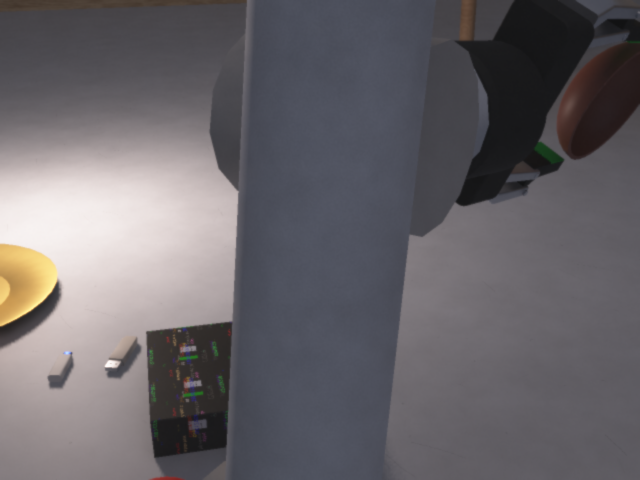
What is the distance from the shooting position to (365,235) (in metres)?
0.280

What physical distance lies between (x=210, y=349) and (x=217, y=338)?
0.019 m

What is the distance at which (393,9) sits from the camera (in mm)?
259

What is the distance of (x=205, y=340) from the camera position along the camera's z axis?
71.2 cm

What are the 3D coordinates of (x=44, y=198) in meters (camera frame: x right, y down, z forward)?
(-0.386, -0.058, 1.129)

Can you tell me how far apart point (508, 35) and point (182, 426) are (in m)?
0.370

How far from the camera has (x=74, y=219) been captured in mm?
1059

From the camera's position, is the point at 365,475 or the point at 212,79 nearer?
the point at 365,475

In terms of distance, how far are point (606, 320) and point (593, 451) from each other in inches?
8.42

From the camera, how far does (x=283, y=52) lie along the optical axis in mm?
264

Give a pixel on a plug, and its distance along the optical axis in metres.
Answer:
(60, 367), 0.725 metres

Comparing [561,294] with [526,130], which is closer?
[526,130]

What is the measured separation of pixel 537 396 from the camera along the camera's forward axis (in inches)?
27.17

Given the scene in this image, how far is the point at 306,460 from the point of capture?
0.303 m

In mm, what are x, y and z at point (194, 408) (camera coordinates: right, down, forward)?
(-97, 130, 621)

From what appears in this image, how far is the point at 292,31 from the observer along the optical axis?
26.0cm

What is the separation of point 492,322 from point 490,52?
0.434 m

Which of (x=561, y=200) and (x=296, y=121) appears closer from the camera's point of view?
(x=296, y=121)
